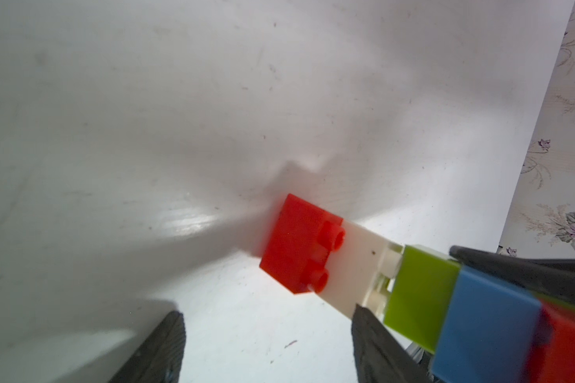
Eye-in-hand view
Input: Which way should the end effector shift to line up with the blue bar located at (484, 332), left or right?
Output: right
